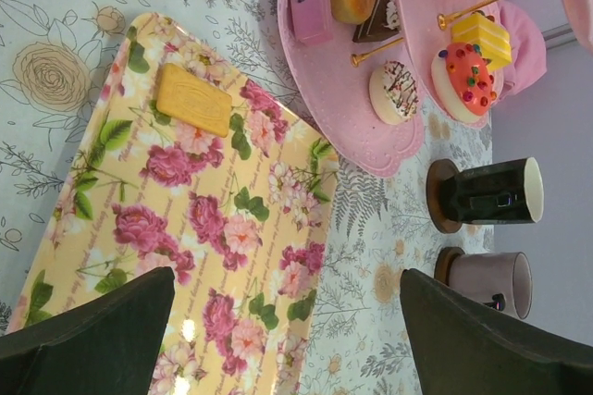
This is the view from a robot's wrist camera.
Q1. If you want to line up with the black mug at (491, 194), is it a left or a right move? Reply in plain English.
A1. I'm going with right.

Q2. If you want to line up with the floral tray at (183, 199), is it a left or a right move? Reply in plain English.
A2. I'm going with left.

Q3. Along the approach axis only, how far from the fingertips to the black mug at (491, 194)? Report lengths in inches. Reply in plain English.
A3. Close to 10.4 inches.

